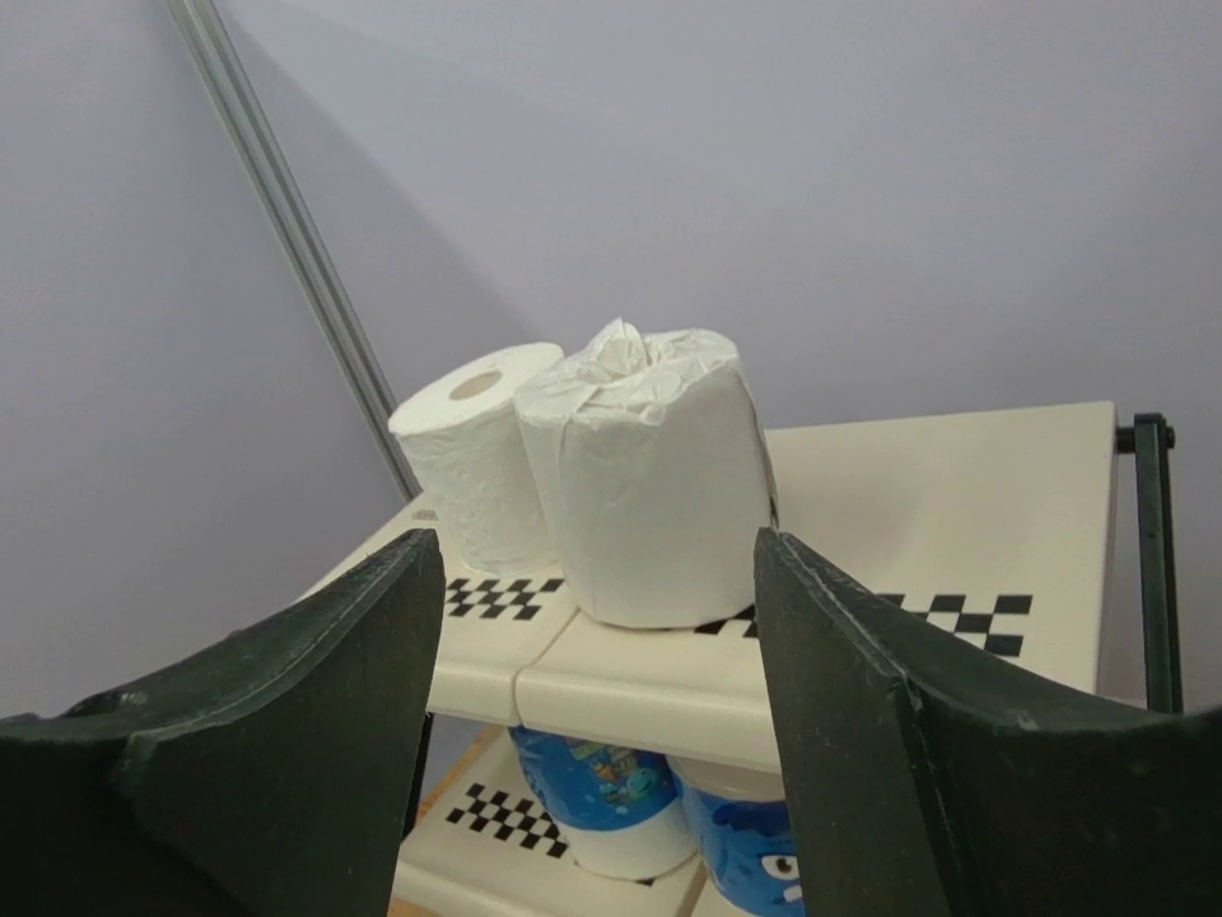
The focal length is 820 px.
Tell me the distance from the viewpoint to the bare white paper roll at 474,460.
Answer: approximately 17.5 inches
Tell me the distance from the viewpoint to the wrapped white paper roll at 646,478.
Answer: approximately 13.3 inches
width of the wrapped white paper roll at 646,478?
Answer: approximately 4.0 inches
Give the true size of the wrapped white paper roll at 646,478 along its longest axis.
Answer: approximately 5.8 inches
